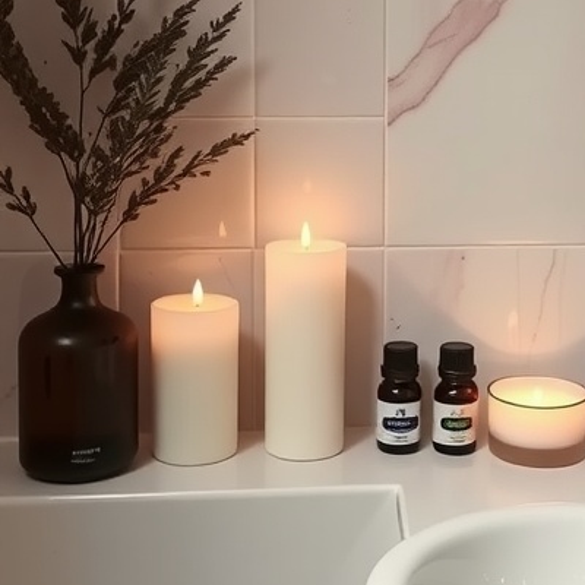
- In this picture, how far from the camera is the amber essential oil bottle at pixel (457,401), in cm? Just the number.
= 135.5
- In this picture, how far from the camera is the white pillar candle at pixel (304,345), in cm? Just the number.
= 134.0
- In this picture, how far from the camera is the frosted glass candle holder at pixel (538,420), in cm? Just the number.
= 133.1
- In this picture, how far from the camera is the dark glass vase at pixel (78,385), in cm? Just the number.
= 130.4
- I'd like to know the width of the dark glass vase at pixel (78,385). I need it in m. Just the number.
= 0.079
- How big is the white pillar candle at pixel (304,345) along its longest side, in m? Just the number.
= 0.157
